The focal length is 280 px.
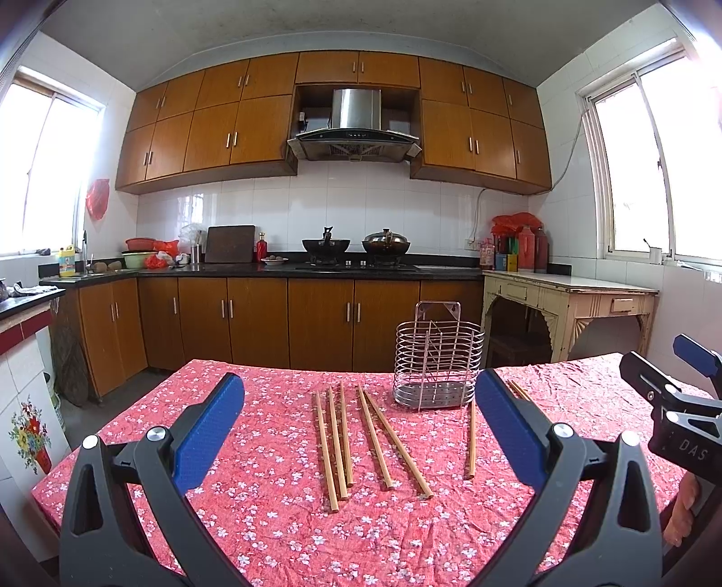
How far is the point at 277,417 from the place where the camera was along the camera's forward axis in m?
0.368

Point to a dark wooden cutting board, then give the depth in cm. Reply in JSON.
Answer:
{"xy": [230, 244], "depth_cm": 188.4}

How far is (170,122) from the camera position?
1.445 meters

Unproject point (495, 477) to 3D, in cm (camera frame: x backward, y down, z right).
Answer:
(-23.8, 20.9, 15.3)

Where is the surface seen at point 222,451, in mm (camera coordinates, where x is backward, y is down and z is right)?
(-269, 193, -168)

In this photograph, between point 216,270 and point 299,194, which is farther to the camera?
point 299,194

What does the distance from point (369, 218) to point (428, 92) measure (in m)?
1.041

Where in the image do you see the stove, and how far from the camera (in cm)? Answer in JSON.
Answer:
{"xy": [356, 266], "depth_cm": 161.2}

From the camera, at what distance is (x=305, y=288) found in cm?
148.0

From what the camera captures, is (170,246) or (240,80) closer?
(240,80)

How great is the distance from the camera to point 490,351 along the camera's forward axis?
4.551ft

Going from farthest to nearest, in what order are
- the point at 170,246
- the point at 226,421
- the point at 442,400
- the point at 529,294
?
the point at 170,246, the point at 529,294, the point at 442,400, the point at 226,421

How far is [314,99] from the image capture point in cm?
170.0

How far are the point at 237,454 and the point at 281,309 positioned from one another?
4.124ft

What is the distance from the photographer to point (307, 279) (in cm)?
147.5

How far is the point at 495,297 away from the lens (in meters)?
1.345

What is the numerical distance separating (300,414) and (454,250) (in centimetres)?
191.4

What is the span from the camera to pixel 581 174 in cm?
129.6

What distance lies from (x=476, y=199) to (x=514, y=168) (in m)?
0.437

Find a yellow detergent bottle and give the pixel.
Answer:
(67, 261)

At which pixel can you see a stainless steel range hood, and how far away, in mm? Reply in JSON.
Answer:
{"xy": [355, 127], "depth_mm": 1592}
